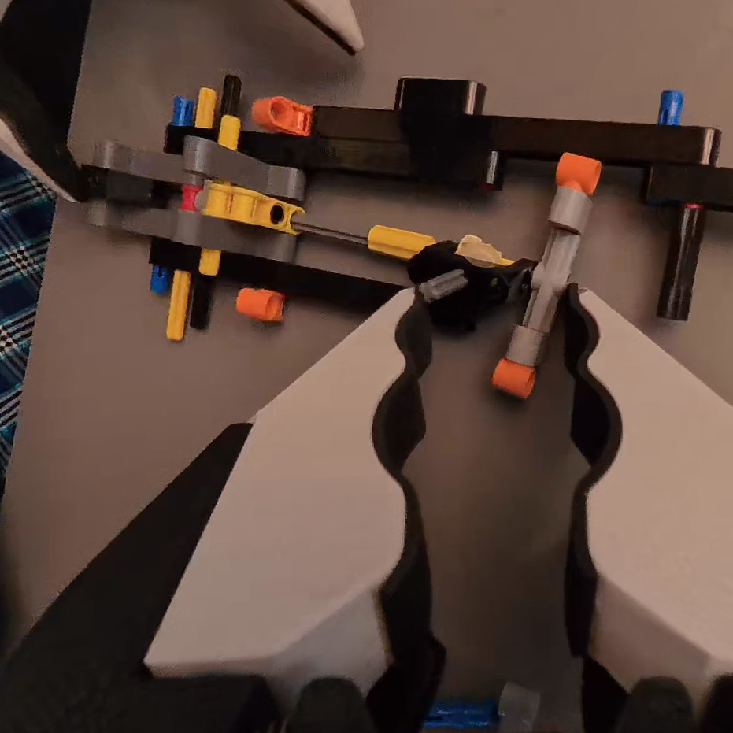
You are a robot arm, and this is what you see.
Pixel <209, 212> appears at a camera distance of 177 millimetres.
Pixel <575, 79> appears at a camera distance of 151 millimetres.
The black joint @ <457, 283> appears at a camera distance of 143 millimetres.
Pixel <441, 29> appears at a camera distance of 170 millimetres.
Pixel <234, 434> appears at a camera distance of 97 millimetres.
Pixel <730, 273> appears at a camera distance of 131 millimetres.
